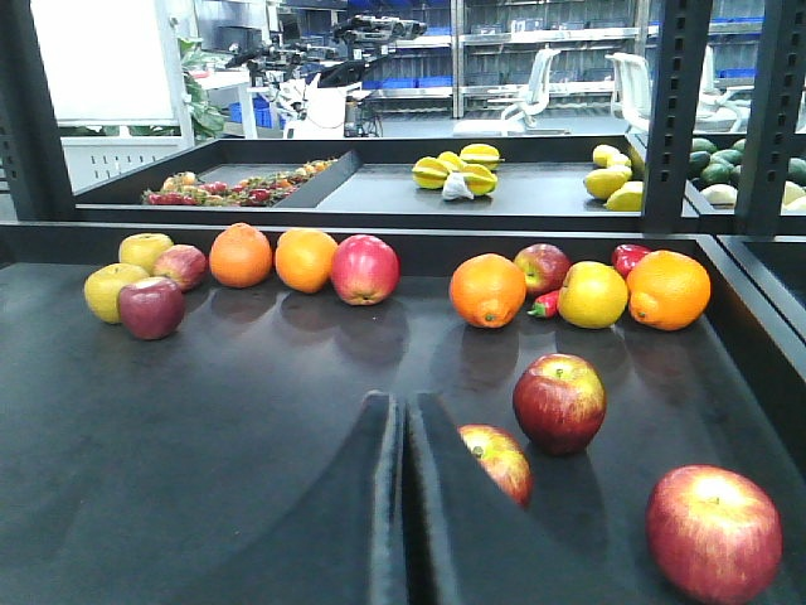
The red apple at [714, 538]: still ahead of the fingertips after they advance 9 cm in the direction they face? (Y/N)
Y
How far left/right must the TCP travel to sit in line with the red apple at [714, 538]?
right 18.9 cm
